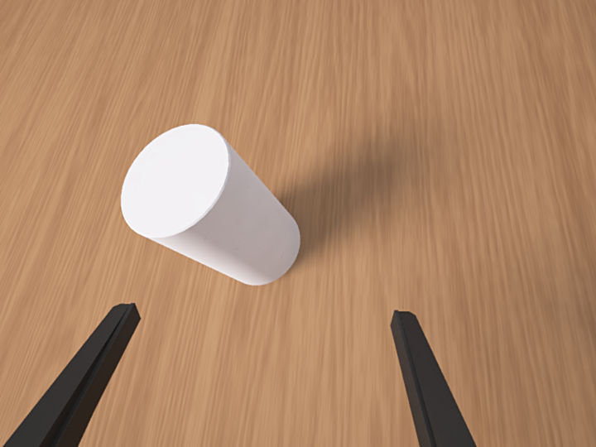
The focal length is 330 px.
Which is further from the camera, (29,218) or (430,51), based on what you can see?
(29,218)

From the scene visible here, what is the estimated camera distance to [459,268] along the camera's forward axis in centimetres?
14.9

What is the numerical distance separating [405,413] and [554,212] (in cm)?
10.7

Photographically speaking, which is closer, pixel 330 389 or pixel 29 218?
pixel 330 389

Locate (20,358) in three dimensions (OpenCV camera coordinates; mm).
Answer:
(-177, 86, 213)

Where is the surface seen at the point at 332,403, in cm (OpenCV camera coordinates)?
(1.5, 7.8, 14.6)

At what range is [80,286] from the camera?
0.720ft

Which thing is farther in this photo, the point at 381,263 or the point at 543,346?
the point at 381,263

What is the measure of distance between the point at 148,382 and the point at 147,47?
28.0 cm

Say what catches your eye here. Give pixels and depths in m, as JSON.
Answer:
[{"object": "cylinder", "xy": [209, 206], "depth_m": 0.110}]

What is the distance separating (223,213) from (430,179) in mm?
109

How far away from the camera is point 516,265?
143 millimetres

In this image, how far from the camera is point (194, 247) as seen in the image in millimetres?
122

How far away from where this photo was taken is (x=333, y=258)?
17.0 cm

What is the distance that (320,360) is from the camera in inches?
6.06

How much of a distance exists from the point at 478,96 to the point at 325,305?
137mm

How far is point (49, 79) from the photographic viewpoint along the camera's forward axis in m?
0.341

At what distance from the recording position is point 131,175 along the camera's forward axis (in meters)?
0.128
